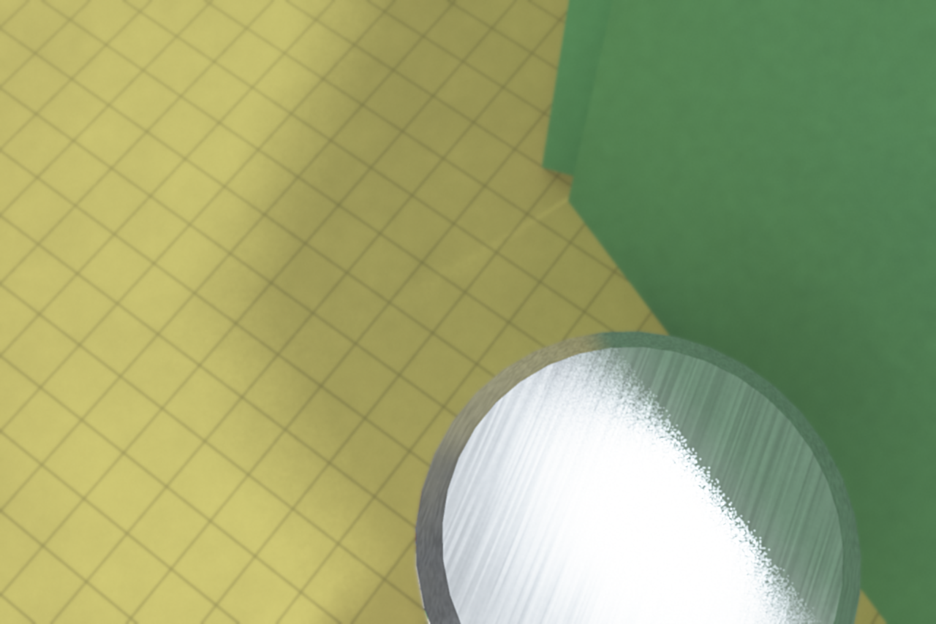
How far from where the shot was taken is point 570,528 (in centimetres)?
15.7

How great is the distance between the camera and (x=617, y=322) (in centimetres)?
29.8

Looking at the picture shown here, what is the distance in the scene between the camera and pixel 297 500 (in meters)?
0.28

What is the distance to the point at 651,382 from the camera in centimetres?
16.4

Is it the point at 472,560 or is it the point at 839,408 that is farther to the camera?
the point at 839,408

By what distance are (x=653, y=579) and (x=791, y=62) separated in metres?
0.09

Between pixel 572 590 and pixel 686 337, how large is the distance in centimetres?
14.4

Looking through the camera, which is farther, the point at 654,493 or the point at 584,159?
the point at 584,159

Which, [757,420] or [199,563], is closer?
[757,420]

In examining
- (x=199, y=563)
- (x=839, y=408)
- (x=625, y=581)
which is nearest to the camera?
(x=625, y=581)

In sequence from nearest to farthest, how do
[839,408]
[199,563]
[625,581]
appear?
1. [625,581]
2. [839,408]
3. [199,563]

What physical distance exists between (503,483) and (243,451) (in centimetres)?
14.1

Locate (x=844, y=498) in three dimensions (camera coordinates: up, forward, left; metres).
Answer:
(-0.028, 0.161, -0.056)

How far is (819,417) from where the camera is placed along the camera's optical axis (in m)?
0.24

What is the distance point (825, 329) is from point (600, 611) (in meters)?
0.09

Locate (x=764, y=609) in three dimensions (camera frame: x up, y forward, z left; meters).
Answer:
(-0.042, 0.153, -0.042)

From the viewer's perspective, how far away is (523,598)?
6.03 inches

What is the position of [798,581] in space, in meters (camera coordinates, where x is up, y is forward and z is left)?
(-0.039, 0.154, -0.047)

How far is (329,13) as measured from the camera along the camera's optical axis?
33.2cm

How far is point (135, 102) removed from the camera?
1.050ft

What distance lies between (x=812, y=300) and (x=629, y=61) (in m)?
0.06

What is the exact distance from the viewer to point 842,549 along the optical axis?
0.512ft

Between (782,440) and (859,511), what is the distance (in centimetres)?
10.2
